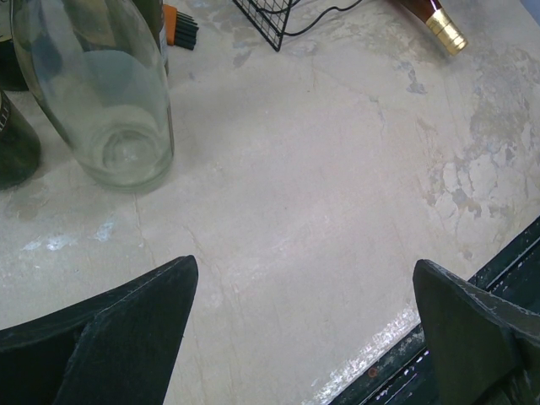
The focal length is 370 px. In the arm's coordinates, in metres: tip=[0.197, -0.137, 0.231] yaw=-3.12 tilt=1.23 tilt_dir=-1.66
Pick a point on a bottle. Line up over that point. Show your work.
Bottle: pixel (85, 45)
Spot straight below the gripper: (243, 311)
Error right in the picture ≈ -0.113 m
Error up in the picture ≈ 0.115 m
Picture right, in the arm's axes = (cos(yaw), sin(yaw)) = (cos(-3.12), sin(-3.12)) = (-1.000, -0.022)
Picture up, in the arm's axes = (-sin(yaw), cos(yaw)) = (0.022, -1.000)
Move = error right × picture right + error up × picture up = -0.113 × (-1.000, -0.022) + 0.115 × (0.022, -1.000) = (0.116, -0.113) m
Target = tip + move = (0.197, -0.137) + (0.116, -0.113) = (0.313, -0.250) m
Length of the move = √(0.116² + (-0.113)²) = 0.162 m
Lined up before the move (within 0.02 m)? 0.162 ≥ 0.02, so no
